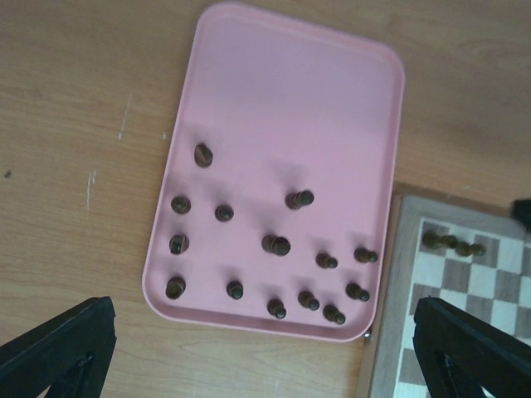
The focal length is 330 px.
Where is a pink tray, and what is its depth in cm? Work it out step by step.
Location: (292, 101)
Opposite edges: (252, 329), (310, 24)
Size in pixels = sqrt((310 - 252)**2 + (329 - 24)**2) = 310 px
True size ~ 31.0 cm
Depth = focal length * true size / size in pixels = 330 * 31.0 / 310 = 33.0 cm
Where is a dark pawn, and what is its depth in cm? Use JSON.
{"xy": [297, 199], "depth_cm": 28.8}
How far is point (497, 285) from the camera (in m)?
0.324
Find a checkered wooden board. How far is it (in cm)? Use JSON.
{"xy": [489, 286], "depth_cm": 32.3}
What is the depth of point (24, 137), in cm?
28.6
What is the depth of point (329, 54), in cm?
34.2
